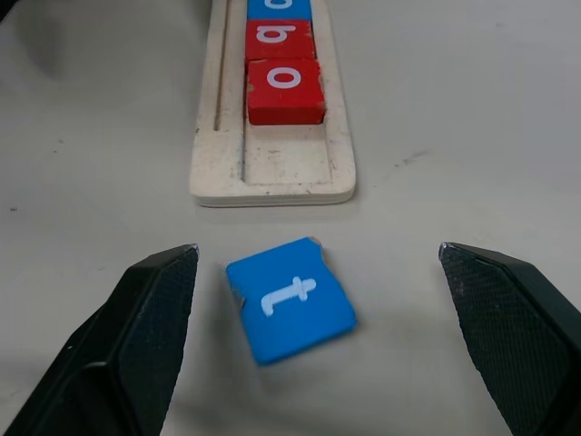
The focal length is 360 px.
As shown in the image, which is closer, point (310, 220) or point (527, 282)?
point (527, 282)

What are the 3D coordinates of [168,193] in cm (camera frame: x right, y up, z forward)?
(-4.2, 0.9, 13.0)

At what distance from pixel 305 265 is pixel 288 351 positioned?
2.5 cm

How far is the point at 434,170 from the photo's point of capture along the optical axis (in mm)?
134

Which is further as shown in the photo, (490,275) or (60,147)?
(60,147)

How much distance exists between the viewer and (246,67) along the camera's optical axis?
15.9cm

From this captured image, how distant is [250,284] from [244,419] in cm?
3.5

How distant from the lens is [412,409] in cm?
9.1

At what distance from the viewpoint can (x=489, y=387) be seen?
0.253ft

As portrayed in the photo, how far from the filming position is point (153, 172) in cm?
13.5

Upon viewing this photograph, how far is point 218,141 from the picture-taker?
0.138m

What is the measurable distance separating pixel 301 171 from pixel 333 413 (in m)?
0.080

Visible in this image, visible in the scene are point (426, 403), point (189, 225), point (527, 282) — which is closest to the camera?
point (527, 282)

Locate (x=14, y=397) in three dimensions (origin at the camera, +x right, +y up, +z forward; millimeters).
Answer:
(-72, -48, 95)

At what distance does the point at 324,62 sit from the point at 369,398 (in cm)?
13.7

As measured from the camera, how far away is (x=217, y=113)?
148mm

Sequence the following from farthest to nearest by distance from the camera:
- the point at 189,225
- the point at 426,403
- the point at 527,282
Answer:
the point at 189,225, the point at 426,403, the point at 527,282

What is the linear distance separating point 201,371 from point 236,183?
6.2 centimetres

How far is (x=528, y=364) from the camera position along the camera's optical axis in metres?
0.065

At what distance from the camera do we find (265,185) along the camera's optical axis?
0.126 m

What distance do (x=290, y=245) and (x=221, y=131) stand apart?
0.058 meters

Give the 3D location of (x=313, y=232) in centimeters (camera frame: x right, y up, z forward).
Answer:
(1.0, -0.5, 12.0)

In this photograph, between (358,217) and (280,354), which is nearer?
(280,354)
